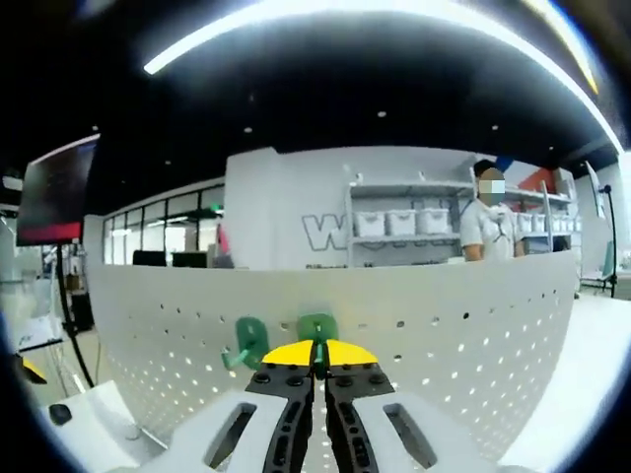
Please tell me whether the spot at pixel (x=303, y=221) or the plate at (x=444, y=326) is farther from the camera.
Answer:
The spot at pixel (x=303, y=221)
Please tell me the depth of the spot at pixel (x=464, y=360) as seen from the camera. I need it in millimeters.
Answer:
Approximately 113mm
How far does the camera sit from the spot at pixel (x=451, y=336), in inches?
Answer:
Approximately 4.6in
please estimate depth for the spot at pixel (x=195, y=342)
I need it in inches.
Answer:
Approximately 5.7in
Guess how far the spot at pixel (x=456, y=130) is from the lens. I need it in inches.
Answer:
Approximately 82.6in
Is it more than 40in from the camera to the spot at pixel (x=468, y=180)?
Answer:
Yes
